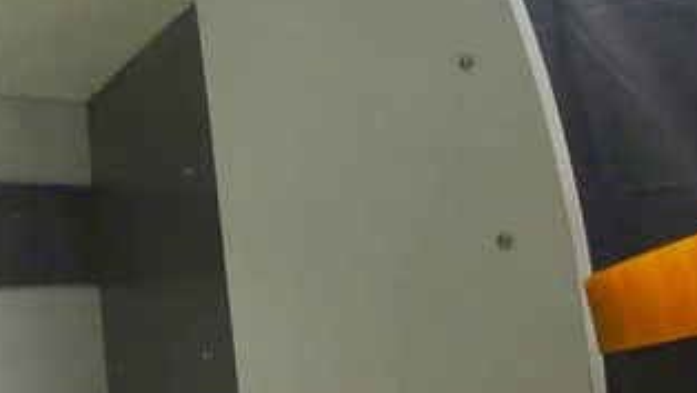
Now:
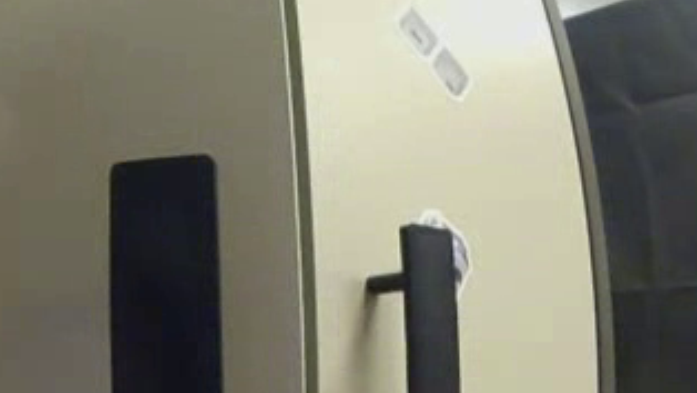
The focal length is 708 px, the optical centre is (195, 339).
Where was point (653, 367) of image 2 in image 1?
hidden
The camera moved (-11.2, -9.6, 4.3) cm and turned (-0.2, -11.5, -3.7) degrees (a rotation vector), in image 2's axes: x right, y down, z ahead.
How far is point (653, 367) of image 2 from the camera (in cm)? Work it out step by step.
Match in image 1: hidden, so can't triangulate
Depth by eye: about 103.0 cm
